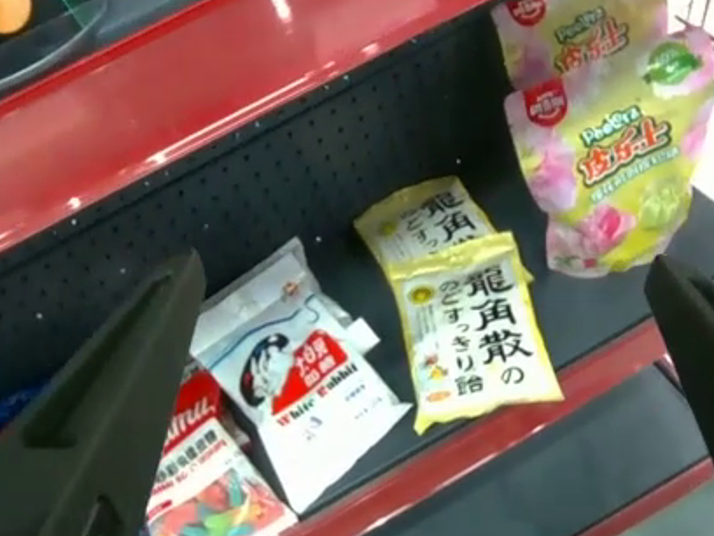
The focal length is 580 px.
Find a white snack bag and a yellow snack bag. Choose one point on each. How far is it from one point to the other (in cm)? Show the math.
White snack bag: pixel (275, 349), depth ≈ 55.9 cm
Yellow snack bag: pixel (482, 368), depth ≈ 51.9 cm
Difference across the image ≈ 19.3 cm
Depth difference = 55.9 - 51.9 = 4.0 cm
Distance = √(difference across the image² + depth difference²) = √(19.3² + 4.0²) = 19.7 cm
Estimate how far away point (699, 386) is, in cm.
11.0
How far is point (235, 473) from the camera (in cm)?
52.0
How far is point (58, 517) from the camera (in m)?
0.07
